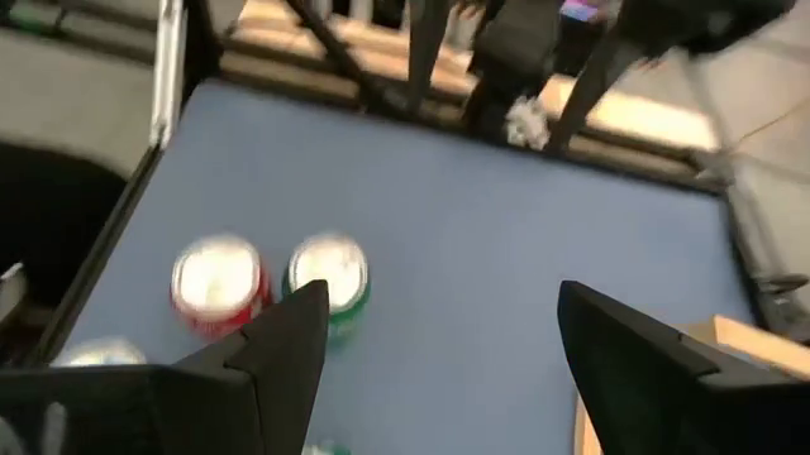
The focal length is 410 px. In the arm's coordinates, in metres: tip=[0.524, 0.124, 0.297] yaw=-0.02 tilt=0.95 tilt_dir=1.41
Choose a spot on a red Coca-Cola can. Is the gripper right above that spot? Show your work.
Red Coca-Cola can: pixel (220, 279)
Spot straight below the gripper: (356, 435)
Gap right in the picture ≈ -0.101 m
Gap up in the picture ≈ 0.071 m
Picture right, in the arm's axes = (cos(yaw), sin(yaw)) = (cos(-0.02), sin(-0.02)) = (1.000, -0.020)
Picture up, in the arm's axes = (-sin(yaw), cos(yaw)) = (0.020, 1.000)
Move = gap right * picture right + gap up * picture up = -0.101 * (1.000, -0.020) + 0.071 * (0.020, 1.000) = (-0.100, 0.073) m
New position = tip + move = (0.524, 0.124) + (-0.100, 0.073) = (0.424, 0.197) m
Length of the move = sqrt((-0.100)^2 + 0.073^2) = 0.124 m
Lined up (within 0.02 m)? 0.124 >= 0.02, so no
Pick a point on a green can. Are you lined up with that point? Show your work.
Green can: pixel (327, 258)
Spot straight below the gripper: (356, 435)
Gap right in the picture ≈ -0.037 m
Gap up in the picture ≈ 0.095 m
Picture right, in the arm's axes = (cos(yaw), sin(yaw)) = (cos(-0.02), sin(-0.02)) = (1.000, -0.020)
Picture up, in the arm's axes = (-sin(yaw), cos(yaw)) = (0.020, 1.000)
Move = gap right * picture right + gap up * picture up = -0.037 * (1.000, -0.020) + 0.095 * (0.020, 1.000) = (-0.035, 0.096) m
New position = tip + move = (0.524, 0.124) + (-0.035, 0.096) = (0.489, 0.220) m
Length of the move = sqrt((-0.035)^2 + 0.096^2) = 0.102 m
Lined up (within 0.02 m)? 0.102 >= 0.02, so no
